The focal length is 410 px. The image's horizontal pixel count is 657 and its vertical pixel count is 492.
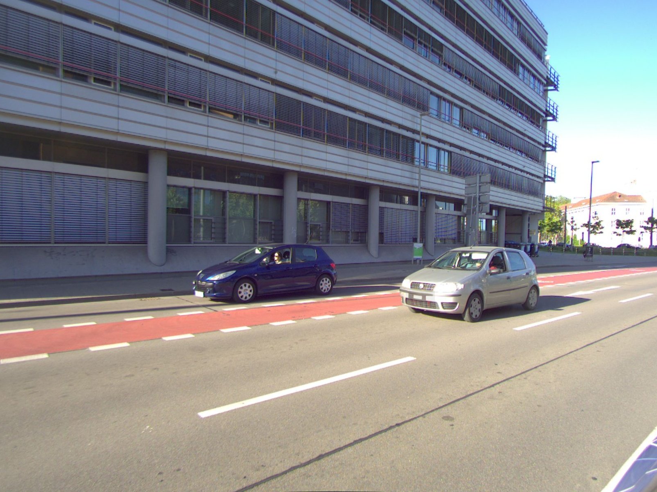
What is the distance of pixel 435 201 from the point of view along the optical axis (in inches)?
1055

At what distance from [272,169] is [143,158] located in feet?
18.2

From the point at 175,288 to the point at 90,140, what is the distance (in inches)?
225

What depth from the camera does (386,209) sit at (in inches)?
952

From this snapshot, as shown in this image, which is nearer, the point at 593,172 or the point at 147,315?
the point at 147,315

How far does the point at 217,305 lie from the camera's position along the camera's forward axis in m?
9.72

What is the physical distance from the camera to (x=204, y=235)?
16.6 m

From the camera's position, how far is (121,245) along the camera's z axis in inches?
552

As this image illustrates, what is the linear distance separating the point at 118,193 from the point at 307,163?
773 cm

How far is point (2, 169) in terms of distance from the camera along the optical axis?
11.9 m

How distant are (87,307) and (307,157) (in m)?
11.2

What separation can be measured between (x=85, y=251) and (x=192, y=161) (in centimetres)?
499

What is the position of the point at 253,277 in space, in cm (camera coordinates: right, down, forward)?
(-192, 79, 1060)

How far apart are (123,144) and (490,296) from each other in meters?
12.3

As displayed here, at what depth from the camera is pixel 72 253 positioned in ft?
42.3

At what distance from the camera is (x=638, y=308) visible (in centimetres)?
934

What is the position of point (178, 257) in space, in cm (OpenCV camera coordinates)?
(-548, 40, 1500)

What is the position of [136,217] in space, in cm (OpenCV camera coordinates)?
(-672, -97, 1444)

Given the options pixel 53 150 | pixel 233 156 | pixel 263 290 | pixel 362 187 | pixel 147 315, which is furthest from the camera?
pixel 362 187

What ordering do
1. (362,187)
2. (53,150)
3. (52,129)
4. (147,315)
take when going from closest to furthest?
(147,315) → (52,129) → (53,150) → (362,187)

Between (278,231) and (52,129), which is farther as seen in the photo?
(278,231)

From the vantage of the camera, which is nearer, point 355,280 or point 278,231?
point 355,280

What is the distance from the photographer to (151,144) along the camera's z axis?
1368 cm
